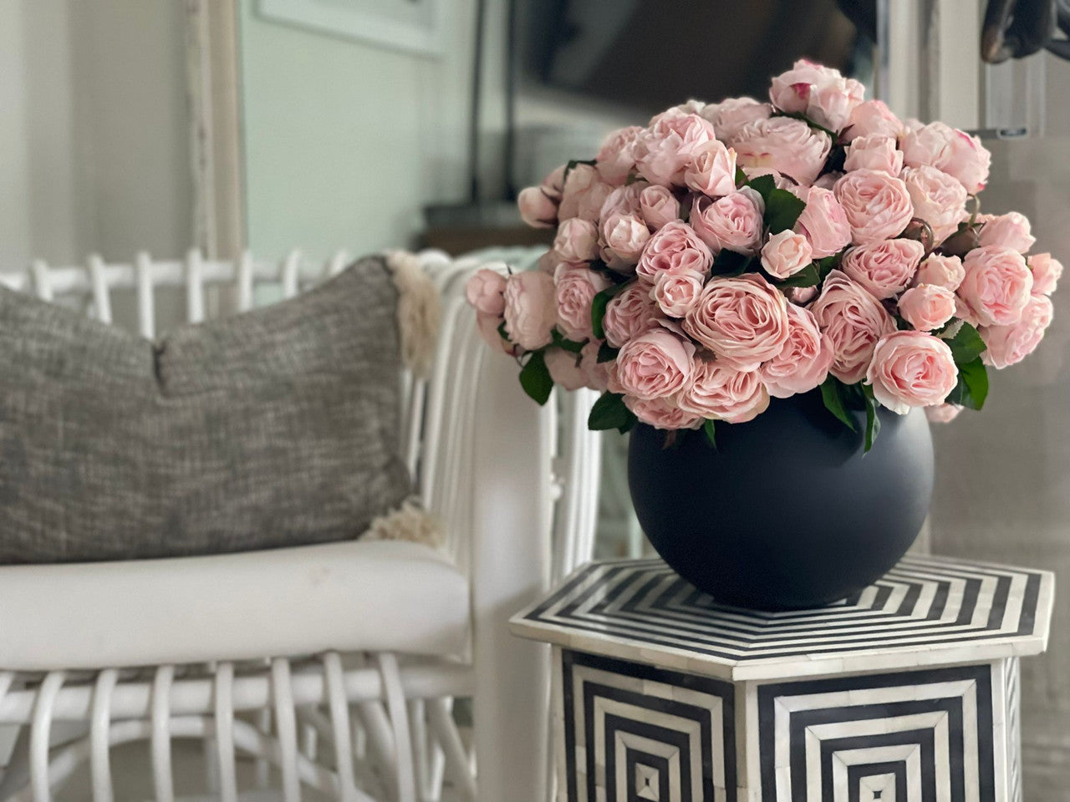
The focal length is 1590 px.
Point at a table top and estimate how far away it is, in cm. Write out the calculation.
Pixel: (810, 637)
Opposite edges: (511, 623), (1050, 619)
Size in pixels = sqrt((1050 - 511)^2 + (623 - 619)^2) = 539 px
Real size: about 41.0 cm
Depth = focal length * real size / size in pixels = 1590 * 41.0 / 539 = 120.9 cm
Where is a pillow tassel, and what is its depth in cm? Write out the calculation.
Pixel: (415, 312)
Opposite edges: (405, 251), (425, 378)
Size in pixels = sqrt((425 - 405)^2 + (378 - 251)^2) = 129 px
Real size: about 13.4 cm
Depth = focal length * real size / size in pixels = 1590 * 13.4 / 129 = 165.2 cm
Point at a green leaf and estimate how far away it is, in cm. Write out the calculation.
Pixel: (870, 417)
Opposite edges: (868, 453), (869, 385)
Size in pixels = sqrt((869 - 868)^2 + (453 - 385)^2) = 68 px
Real size: about 4.9 cm
Depth = focal length * real size / size in pixels = 1590 * 4.9 / 68 = 114.6 cm
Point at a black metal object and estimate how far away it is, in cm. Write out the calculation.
Pixel: (784, 503)
Opposite edges: (637, 514), (929, 492)
Size in pixels = sqrt((929 - 637)^2 + (514 - 492)^2) = 293 px
Real size: about 22.1 cm
Depth = focal length * real size / size in pixels = 1590 * 22.1 / 293 = 119.9 cm
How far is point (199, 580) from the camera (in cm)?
139.5
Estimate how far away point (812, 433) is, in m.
1.179
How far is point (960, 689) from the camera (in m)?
1.151
